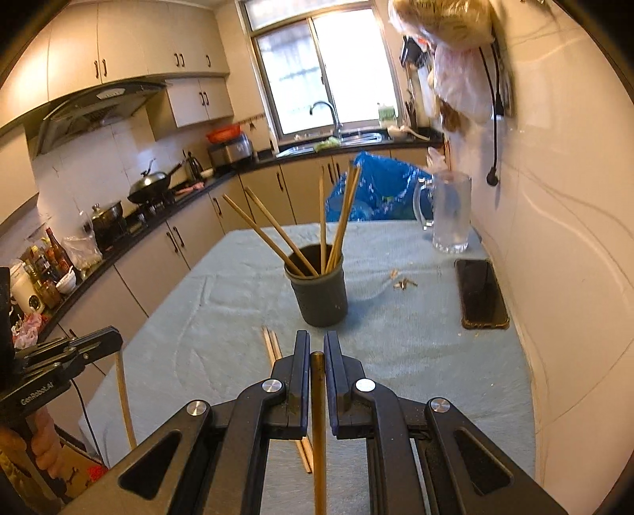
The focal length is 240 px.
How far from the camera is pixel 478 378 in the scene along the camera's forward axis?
0.226 meters

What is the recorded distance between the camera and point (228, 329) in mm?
395

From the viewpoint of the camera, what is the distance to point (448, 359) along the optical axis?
0.860 feet

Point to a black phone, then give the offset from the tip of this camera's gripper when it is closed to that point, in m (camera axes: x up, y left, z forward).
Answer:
(480, 293), offset (0.005, -0.265, 0.190)

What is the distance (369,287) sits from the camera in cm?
40.7

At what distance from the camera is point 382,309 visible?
360 millimetres

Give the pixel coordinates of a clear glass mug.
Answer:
(450, 214)

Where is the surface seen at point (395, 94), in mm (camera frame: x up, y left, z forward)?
(1419, -658, 1454)

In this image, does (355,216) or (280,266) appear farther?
(355,216)

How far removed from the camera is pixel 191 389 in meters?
0.302

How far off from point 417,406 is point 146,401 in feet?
1.334

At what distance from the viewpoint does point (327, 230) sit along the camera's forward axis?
1.974 feet

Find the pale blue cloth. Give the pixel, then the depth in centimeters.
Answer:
[396,357], 28.9 centimeters

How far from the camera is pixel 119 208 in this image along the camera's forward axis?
975 millimetres

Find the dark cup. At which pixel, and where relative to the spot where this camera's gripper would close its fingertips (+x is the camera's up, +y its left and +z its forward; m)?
(319,295), offset (0.008, -0.008, 0.192)

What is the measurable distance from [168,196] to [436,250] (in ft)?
5.027

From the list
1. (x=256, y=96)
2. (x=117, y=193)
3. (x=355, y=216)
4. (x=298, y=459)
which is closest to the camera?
(x=298, y=459)

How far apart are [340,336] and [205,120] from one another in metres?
1.978

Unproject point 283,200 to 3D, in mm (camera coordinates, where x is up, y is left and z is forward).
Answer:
(523, 204, 1679)

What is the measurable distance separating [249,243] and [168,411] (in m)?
0.470

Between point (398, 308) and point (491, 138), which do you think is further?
point (491, 138)
